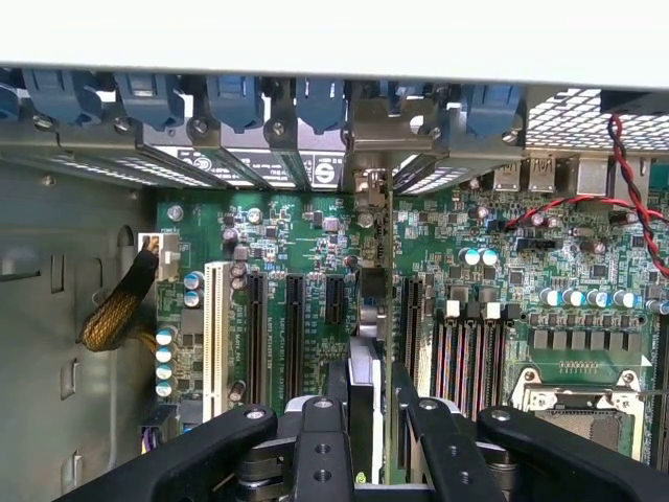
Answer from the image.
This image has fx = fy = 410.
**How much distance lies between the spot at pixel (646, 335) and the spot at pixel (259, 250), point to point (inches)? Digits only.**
8.5

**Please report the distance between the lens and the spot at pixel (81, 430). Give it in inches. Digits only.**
6.6

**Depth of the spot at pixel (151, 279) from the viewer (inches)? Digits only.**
6.4

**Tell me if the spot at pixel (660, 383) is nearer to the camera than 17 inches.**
yes

